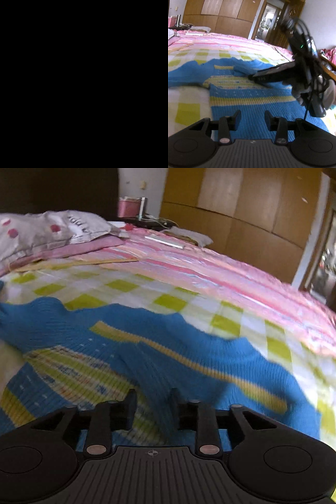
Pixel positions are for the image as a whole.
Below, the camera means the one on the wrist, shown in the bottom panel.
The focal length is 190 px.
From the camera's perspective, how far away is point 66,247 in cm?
54.0

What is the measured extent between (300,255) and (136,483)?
7.505ft

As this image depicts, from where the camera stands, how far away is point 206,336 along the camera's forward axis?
0.281 meters

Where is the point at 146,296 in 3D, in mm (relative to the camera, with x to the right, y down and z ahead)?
(-42, -77, 370)

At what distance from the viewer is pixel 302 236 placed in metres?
1.460

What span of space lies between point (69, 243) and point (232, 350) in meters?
0.633

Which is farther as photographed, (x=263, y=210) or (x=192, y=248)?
(x=263, y=210)

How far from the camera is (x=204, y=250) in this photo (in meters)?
0.994

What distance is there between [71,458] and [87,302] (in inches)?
11.72

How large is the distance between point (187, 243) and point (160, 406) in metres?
1.082

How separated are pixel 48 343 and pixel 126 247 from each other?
63.5 cm

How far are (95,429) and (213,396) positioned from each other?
157 mm

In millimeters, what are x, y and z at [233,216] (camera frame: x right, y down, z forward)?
(706, -1257, 1664)

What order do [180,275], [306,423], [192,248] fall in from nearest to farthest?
1. [306,423]
2. [180,275]
3. [192,248]

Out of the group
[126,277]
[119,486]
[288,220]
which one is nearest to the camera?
[119,486]

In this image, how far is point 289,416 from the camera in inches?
7.48

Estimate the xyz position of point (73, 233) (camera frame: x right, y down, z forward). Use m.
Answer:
(-0.330, -0.378, 0.566)

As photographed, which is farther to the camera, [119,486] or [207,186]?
[207,186]

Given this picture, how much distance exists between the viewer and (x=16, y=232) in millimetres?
362

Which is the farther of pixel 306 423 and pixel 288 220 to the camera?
pixel 288 220

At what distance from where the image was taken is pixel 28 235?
0.398 metres

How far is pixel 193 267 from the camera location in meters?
0.649

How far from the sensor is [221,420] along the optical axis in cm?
8.5
